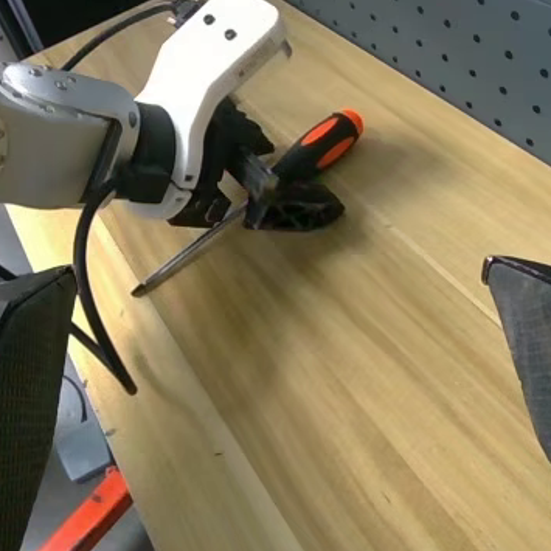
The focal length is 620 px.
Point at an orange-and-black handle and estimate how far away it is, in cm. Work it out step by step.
Pixel: (329, 140)
Edges: (308, 132), (332, 163)
Apparent size = √((332 − 308)² + (163 − 132)²) = 39 px
Physical size ≈ 2.5 cm
Distance from the camera = focal length × physical size ÷ apparent size = 620 × 2.5 ÷ 39 = 39.7 cm
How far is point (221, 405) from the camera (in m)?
0.308
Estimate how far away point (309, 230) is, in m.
0.361
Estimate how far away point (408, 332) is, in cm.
30.8
